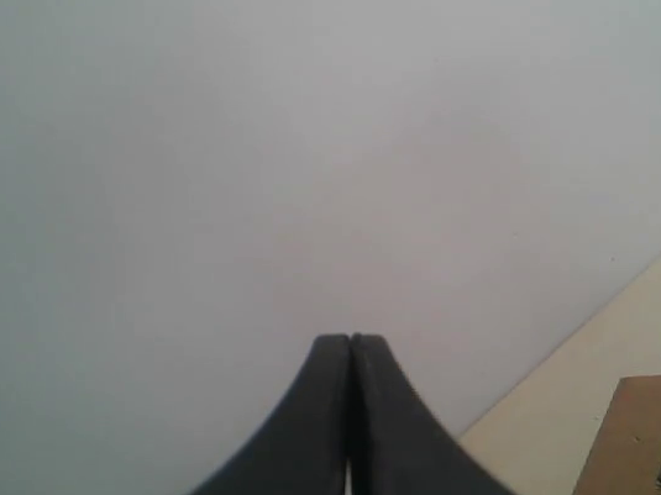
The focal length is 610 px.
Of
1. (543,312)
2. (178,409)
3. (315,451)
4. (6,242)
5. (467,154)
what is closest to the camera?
(315,451)

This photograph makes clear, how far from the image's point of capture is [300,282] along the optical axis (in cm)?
74.6

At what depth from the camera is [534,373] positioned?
0.83 m

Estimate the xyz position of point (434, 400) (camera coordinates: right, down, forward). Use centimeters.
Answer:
(13.7, 20.1, 80.8)

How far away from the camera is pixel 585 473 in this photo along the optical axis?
47.7 cm

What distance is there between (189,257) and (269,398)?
198 mm

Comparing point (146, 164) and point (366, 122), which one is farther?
point (366, 122)

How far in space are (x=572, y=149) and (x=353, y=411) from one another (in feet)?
2.62

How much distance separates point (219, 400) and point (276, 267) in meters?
0.17

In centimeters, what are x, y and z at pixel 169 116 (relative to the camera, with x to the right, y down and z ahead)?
(-18.1, -14.8, 68.8)

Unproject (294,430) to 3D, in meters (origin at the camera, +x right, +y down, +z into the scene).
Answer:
(-0.005, 0.024, 0.083)

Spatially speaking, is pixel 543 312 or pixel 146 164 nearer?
pixel 146 164

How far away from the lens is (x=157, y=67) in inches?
26.74

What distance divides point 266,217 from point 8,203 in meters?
0.27

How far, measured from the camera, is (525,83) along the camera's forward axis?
783mm

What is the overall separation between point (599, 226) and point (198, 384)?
571 mm

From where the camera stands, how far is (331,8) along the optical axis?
0.71m

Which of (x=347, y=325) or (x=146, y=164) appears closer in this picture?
(x=146, y=164)

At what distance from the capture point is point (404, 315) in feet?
2.57

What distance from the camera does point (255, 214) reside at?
0.72 metres

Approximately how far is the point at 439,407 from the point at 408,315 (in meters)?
0.13

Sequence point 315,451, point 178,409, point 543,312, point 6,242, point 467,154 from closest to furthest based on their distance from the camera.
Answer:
point 315,451 → point 6,242 → point 178,409 → point 467,154 → point 543,312

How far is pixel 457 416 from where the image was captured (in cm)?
81.9
